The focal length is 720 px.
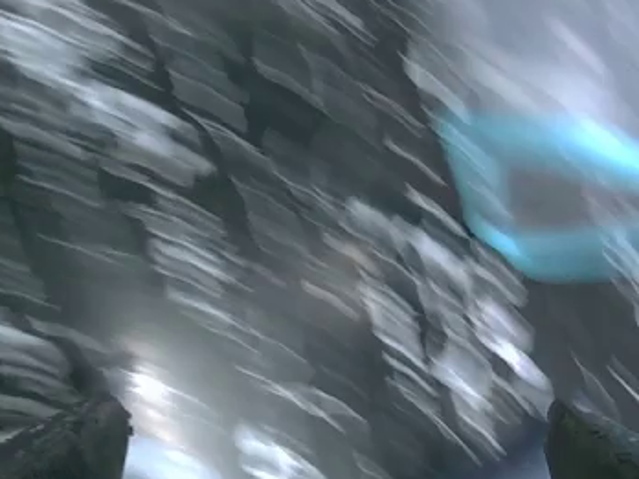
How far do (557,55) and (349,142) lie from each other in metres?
0.175

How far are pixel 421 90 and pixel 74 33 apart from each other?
0.656ft

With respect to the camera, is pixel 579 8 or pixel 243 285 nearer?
pixel 243 285

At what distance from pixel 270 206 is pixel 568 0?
0.269 meters

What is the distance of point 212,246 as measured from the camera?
0.384 m

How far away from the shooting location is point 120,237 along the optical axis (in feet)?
1.200

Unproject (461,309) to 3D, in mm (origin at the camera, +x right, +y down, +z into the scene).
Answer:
(89, 44, 442)

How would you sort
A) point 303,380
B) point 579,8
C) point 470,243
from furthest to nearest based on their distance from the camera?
point 579,8 > point 470,243 > point 303,380

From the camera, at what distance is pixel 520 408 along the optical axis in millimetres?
452

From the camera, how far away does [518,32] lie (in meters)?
0.485

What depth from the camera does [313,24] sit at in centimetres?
42.5

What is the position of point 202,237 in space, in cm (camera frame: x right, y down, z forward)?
(-6.1, 0.0, 38.3)

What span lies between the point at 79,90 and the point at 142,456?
0.196 metres

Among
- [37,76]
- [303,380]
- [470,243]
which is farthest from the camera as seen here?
[470,243]

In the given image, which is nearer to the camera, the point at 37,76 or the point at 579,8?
the point at 37,76

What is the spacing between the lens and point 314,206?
411 mm

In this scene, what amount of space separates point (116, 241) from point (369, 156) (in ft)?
0.506

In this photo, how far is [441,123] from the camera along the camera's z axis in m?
0.449

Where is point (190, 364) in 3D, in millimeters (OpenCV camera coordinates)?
(-67, 65, 371)

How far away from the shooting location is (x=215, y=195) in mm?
388

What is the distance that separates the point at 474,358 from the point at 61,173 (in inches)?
10.27

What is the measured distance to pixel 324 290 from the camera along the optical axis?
1.333ft

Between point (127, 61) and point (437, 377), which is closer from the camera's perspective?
point (127, 61)
